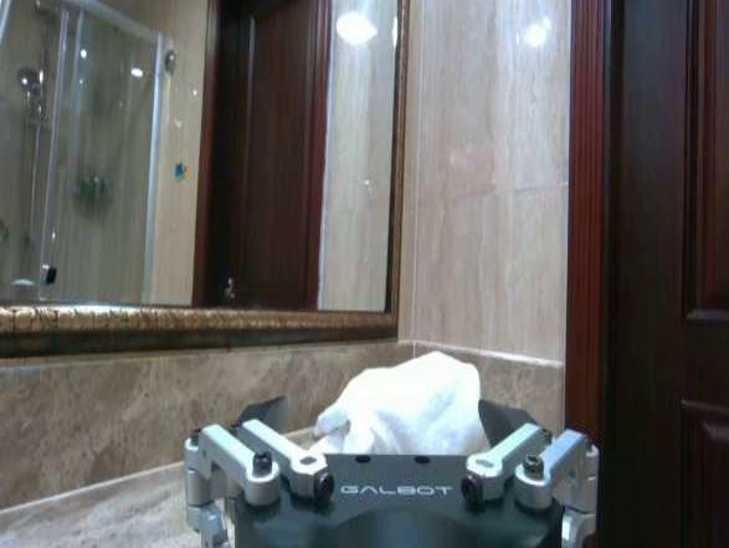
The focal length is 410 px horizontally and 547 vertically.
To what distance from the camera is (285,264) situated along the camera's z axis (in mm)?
1354

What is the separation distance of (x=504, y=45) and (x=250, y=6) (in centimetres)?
107.4

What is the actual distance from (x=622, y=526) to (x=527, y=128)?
664 mm

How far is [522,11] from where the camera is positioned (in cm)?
95.6

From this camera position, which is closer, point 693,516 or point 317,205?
point 693,516

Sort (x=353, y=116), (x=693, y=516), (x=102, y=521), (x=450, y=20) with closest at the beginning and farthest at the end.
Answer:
(x=102, y=521) → (x=693, y=516) → (x=450, y=20) → (x=353, y=116)

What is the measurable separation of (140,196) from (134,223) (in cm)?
10.1

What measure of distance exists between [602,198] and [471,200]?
11.22 inches

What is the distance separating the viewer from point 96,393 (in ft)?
1.560

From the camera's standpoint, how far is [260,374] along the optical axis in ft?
2.184

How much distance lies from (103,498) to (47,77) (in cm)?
117.6

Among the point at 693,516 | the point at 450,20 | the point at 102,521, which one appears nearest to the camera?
the point at 102,521

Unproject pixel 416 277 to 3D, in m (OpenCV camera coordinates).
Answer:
(0.137, 0.007, 1.061)

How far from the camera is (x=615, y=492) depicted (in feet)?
2.727

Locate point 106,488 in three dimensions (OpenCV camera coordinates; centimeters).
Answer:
(-30.3, 18.9, 47.0)

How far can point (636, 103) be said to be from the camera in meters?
0.864

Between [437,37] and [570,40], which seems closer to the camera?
[570,40]

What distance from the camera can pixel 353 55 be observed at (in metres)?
1.229

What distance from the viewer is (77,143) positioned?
4.557ft

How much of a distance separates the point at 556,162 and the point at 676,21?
0.309 metres

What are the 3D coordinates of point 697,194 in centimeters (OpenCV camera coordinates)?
(65.6, -11.7, 79.3)

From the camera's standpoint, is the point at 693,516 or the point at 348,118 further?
the point at 348,118

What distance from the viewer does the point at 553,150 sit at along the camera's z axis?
88.3 cm
